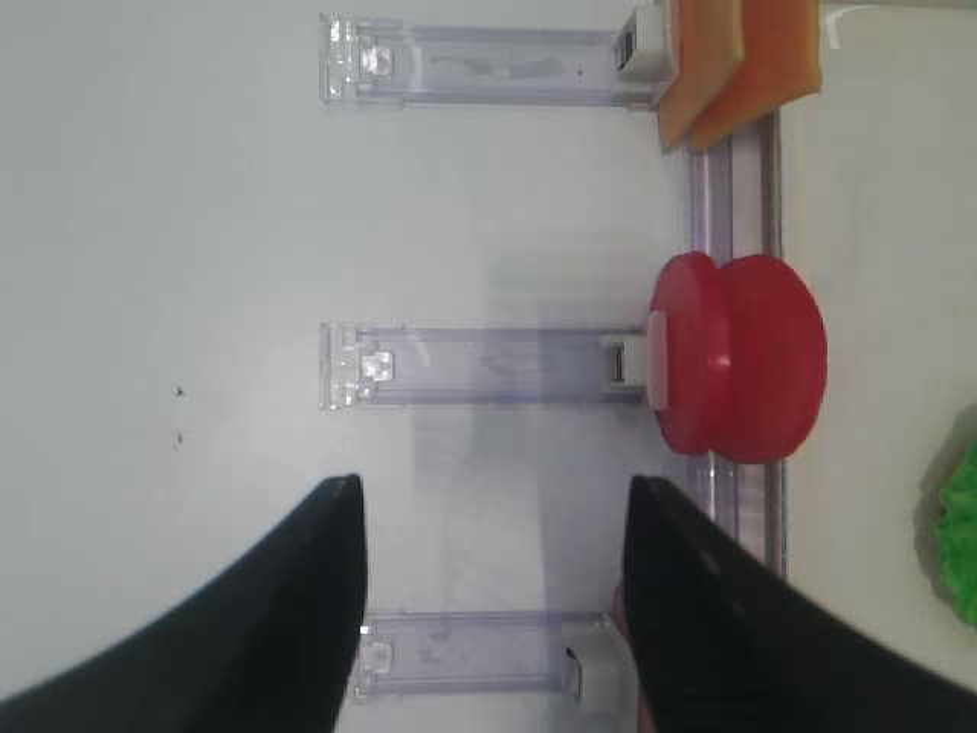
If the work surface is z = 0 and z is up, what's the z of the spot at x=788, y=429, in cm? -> ~7.3 centimetres.
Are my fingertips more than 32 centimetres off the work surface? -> No.
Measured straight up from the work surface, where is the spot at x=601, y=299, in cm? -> ~0.0 centimetres.
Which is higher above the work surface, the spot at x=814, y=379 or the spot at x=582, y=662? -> The spot at x=814, y=379.
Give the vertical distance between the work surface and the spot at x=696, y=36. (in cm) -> ~6.0 centimetres.
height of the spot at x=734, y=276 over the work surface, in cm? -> ~5.4 centimetres.
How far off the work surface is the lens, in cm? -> ~34.0 centimetres.
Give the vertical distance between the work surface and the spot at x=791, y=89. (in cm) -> ~7.7 centimetres.
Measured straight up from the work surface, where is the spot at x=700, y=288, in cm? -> ~7.3 centimetres.
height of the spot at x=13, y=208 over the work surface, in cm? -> ~0.0 centimetres.
